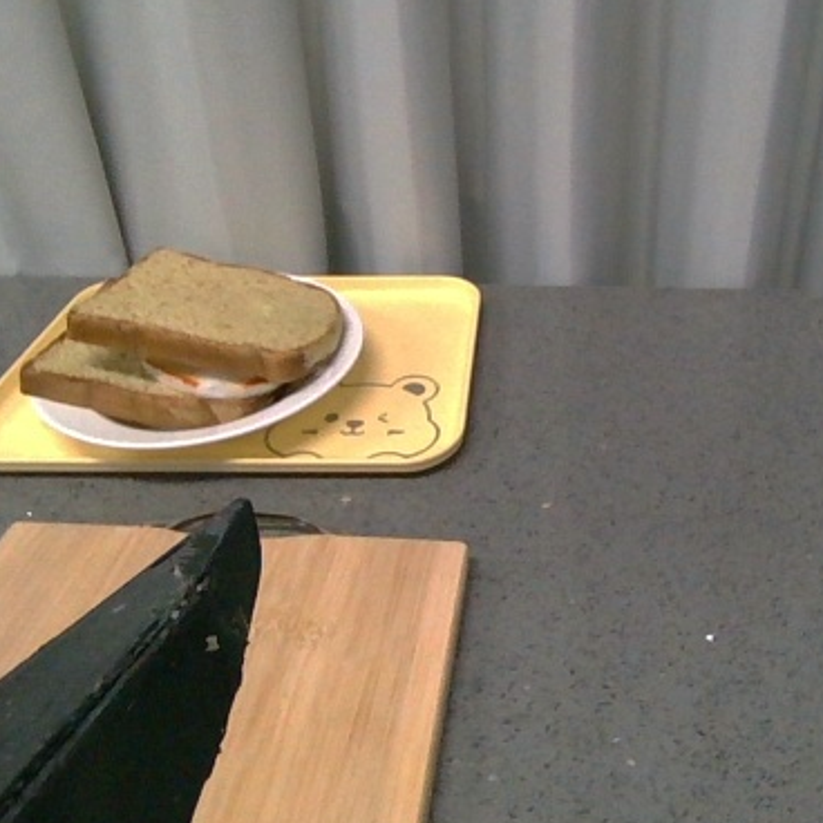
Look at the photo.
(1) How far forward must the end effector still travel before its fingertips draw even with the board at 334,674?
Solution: Approximately 0.175 m
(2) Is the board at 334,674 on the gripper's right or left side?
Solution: Left
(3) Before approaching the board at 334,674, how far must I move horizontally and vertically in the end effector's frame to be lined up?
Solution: 0.093 m to the left; 0.247 m down
